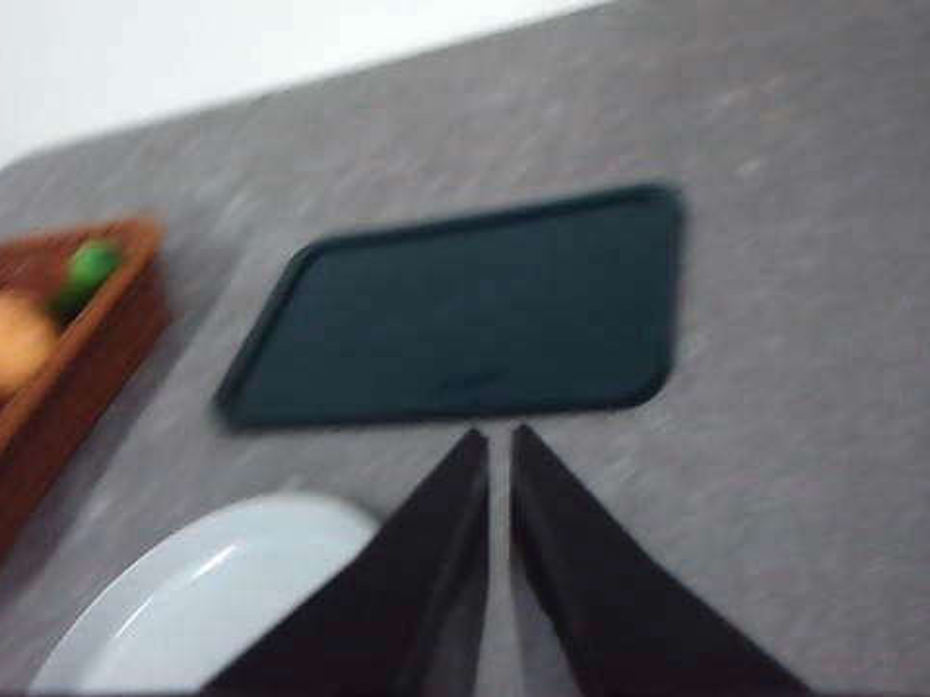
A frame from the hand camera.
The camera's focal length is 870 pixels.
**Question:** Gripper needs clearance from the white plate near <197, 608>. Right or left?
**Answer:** Right.

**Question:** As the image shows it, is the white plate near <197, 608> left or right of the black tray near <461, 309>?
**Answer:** Left.

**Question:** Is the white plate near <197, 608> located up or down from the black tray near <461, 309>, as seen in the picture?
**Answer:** Down.

